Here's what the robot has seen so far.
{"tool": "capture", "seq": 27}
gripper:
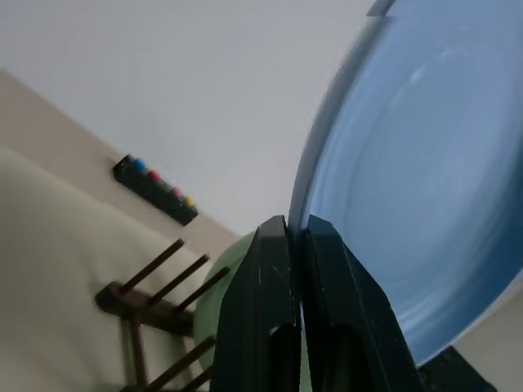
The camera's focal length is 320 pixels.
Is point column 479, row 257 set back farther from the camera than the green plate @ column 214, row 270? no
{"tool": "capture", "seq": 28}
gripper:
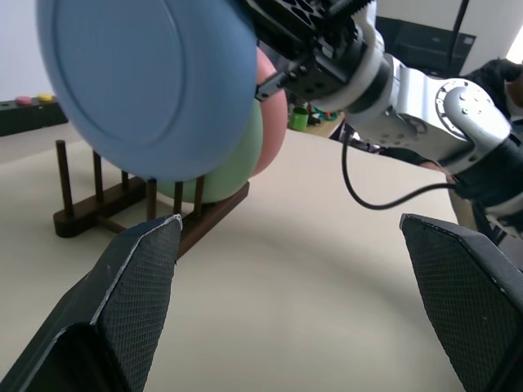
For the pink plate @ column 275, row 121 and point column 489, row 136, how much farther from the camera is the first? Roughly 120 millimeters.
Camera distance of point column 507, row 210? 270 millimeters or so.
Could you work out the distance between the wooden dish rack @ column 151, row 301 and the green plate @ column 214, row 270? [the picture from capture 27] Around 74 millimeters, point to point.
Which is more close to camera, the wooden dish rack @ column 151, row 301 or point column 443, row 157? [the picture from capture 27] That would be point column 443, row 157.
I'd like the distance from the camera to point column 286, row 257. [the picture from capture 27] About 73 millimeters.
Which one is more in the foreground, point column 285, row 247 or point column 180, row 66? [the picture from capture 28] Point column 180, row 66 is nearer the lens.
